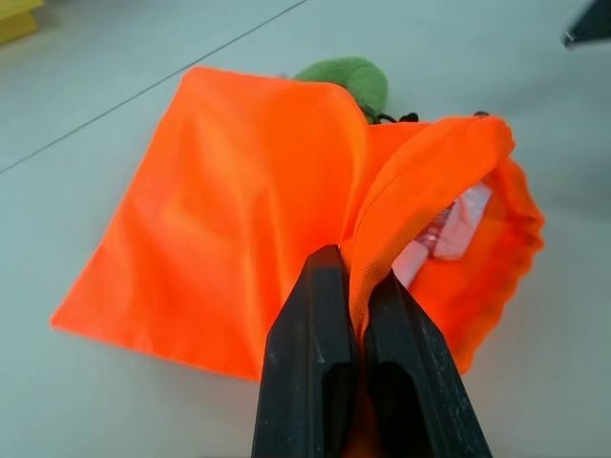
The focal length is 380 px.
Which is the more distant of the white tube located at (450,224) and point (441,182)?
Options: point (441,182) | the white tube located at (450,224)

the white tube located at (450,224)

Point (381,117): less than 10 inches from camera?
Options: Yes | No

Yes

Point (366,372) and point (491,190): which of them is farther from the lens?
Options: point (366,372) | point (491,190)

point (491,190)

